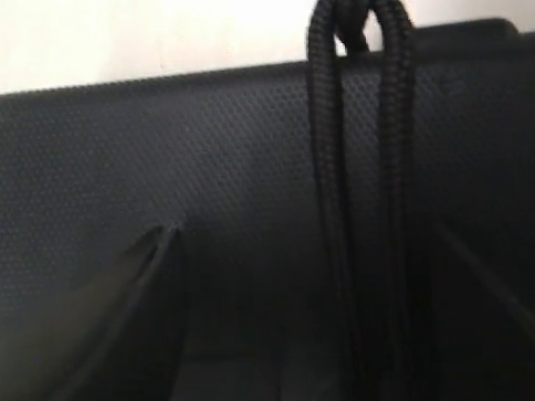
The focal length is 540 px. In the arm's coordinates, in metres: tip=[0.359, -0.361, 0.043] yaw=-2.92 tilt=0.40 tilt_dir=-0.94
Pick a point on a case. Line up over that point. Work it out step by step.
Case: at (119, 168)
Where the gripper would land: (315, 282)
Gap right in the picture: about -0.047 m
Gap up in the picture: about 0.026 m
Picture right, in the arm's axes = (cos(yaw), sin(yaw)) = (cos(-2.92), sin(-2.92)) = (-0.976, -0.220)
Picture up, in the arm's axes = (-sin(yaw), cos(yaw)) = (0.220, -0.976)
Move = gap right * picture right + gap up * picture up = -0.047 * (-0.976, -0.220) + 0.026 * (0.220, -0.976) = (0.052, -0.015) m
Target = tip + move = (0.359, -0.361) + (0.052, -0.015) = (0.411, -0.376) m
Distance to move = sqrt(0.052^2 + (-0.015)^2) = 0.054 m
Lined up to begin with (within 0.02 m)? 0.054 >= 0.02, so no
